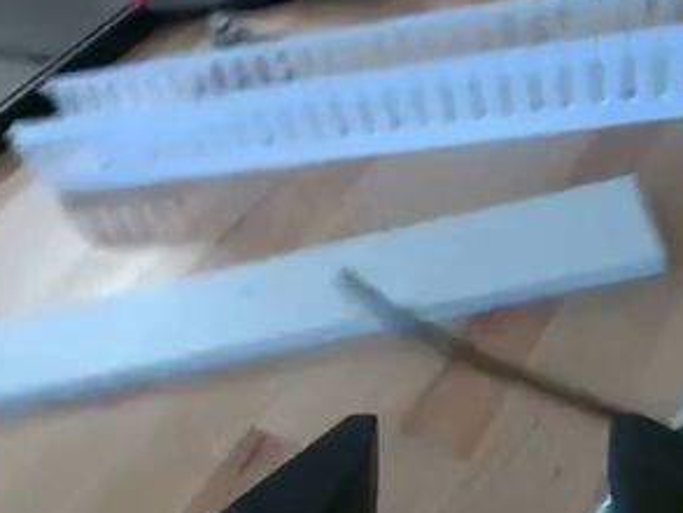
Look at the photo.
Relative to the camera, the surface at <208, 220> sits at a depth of 41 centimetres.
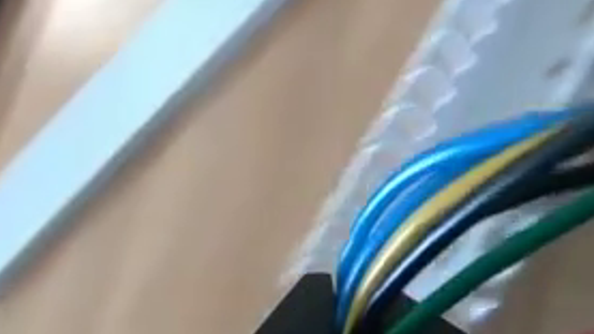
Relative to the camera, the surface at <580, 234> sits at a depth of 23 centimetres.
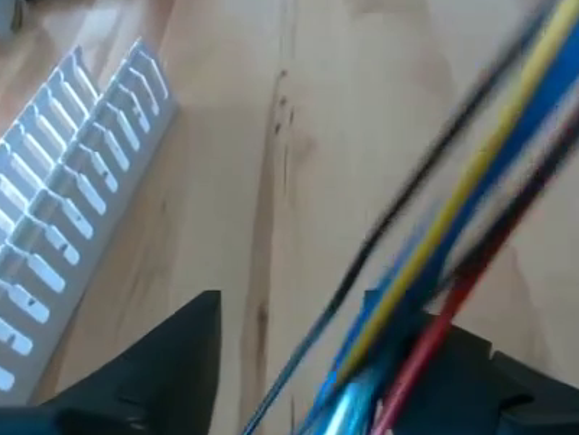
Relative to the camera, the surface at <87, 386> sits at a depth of 6 centimetres.
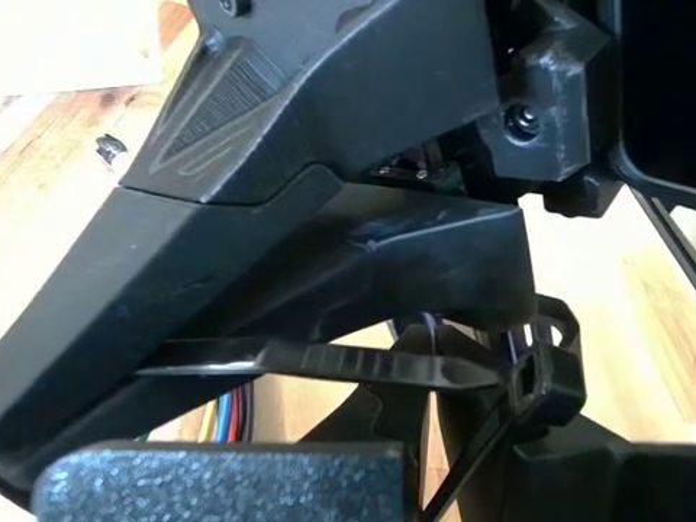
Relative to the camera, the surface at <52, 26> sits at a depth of 31 centimetres.
